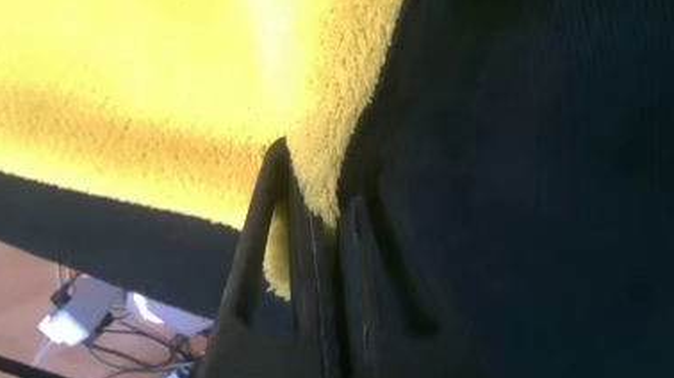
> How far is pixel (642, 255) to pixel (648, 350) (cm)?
3.9
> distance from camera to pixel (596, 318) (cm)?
21.2
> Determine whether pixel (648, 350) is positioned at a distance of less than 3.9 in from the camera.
No
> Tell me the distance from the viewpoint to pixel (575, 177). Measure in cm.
19.0
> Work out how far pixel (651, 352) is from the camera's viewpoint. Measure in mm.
215
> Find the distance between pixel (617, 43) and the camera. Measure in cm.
17.0
